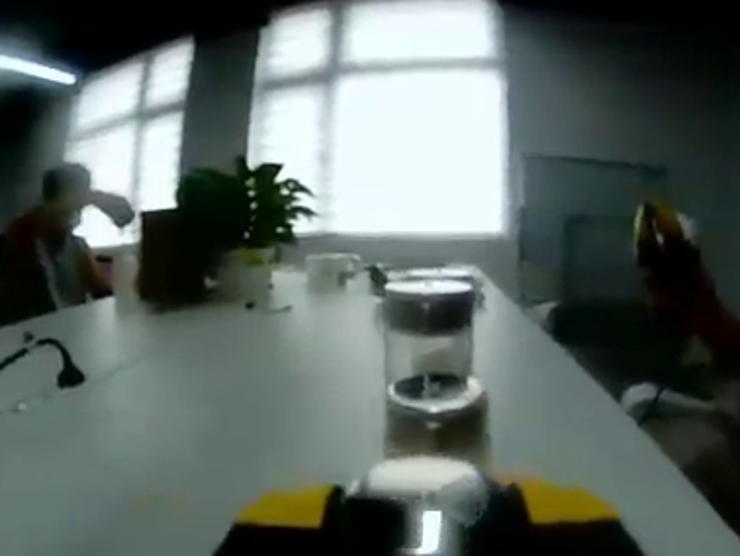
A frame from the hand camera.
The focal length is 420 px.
Which of pixel (590, 310) and pixel (543, 406) is at the front, depth-wise?
Pixel (543, 406).
Estimate how far the potted plant seen at (247, 214) lies from pixel (533, 51) in the physical scene.
Approx. 2.318 m.
Estimate the camera's range to the potted plant seen at (247, 214).
Approx. 1.016 m.
depth from camera for pixel (198, 292)
Approx. 1.094 m.
Find the distance between pixel (198, 292) and pixel (271, 235).
Approx. 0.274 m.
Could you work out the distance between pixel (590, 310) and pixel (543, 406)?
Approx. 0.971 m.
What's nearer the camera in this picture, pixel (271, 235) or pixel (294, 110)?
Pixel (271, 235).
Nearer to camera: pixel (533, 51), or pixel (204, 320)?
Pixel (204, 320).
